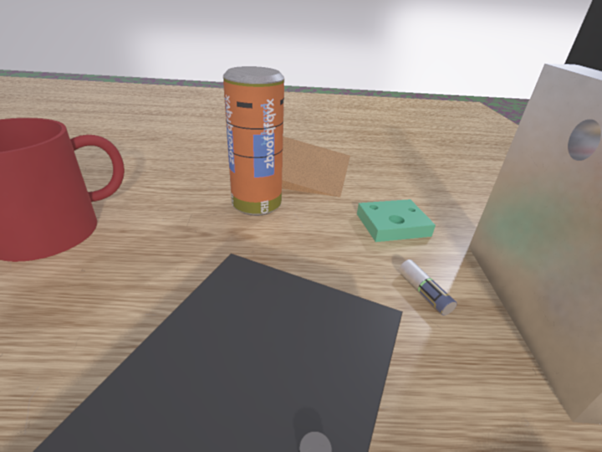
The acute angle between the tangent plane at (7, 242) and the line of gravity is 0 deg.
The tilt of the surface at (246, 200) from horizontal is 90 deg.
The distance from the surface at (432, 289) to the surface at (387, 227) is 8 centimetres.
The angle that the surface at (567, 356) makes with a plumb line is 0 deg.
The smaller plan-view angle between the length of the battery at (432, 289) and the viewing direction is 26 deg.
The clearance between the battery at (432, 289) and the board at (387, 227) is 4 centimetres.
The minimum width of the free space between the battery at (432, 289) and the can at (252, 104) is 14 centimetres.
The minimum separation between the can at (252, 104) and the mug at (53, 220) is 10 centimetres.
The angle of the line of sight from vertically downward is 56 deg.
